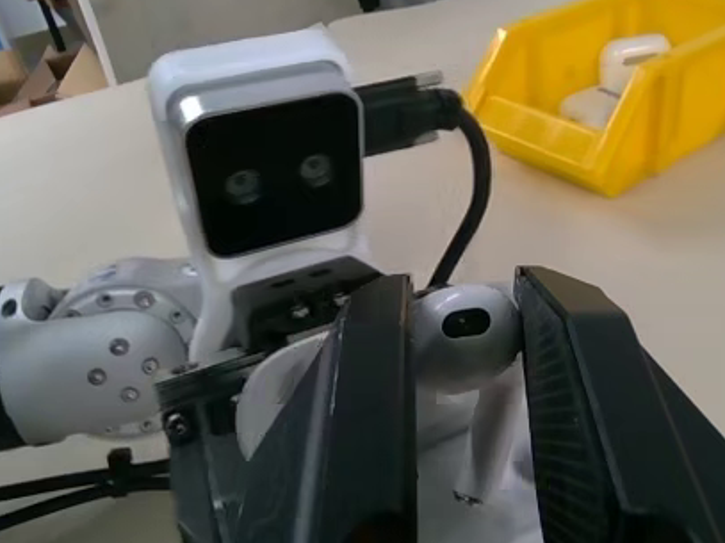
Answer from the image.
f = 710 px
The spot at pixel [296, 194] sits 17.6 cm from the camera.
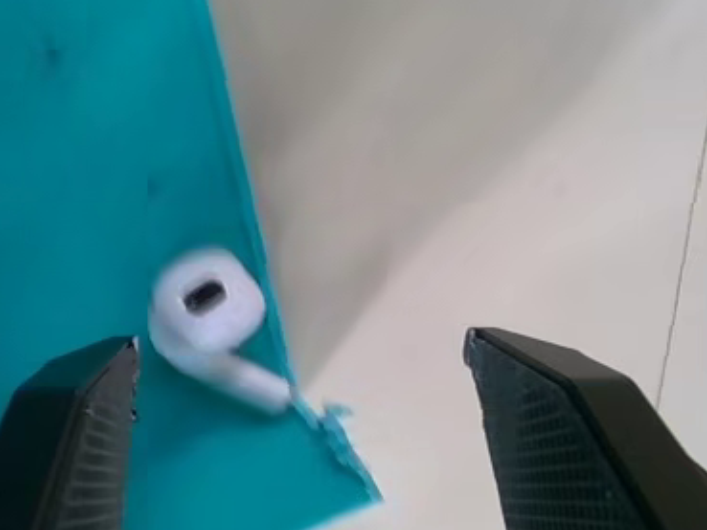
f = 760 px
The spot at pixel [332, 485] sits 13.5 cm from the camera.
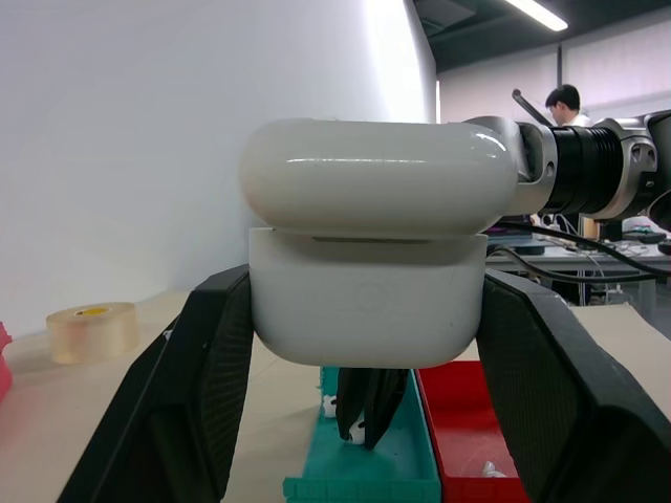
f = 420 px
The spot at pixel [303, 319] sits 8.6 cm from the camera.
